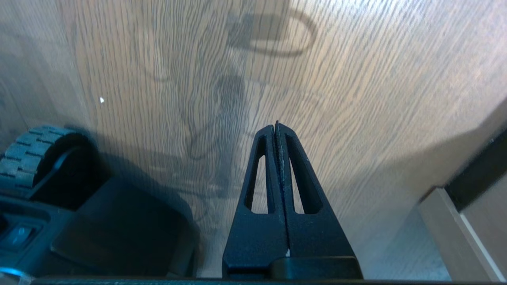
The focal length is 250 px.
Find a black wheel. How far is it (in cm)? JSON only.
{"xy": [32, 154], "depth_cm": 36.4}
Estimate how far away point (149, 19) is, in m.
0.325
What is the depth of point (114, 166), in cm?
50.6
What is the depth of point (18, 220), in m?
0.305
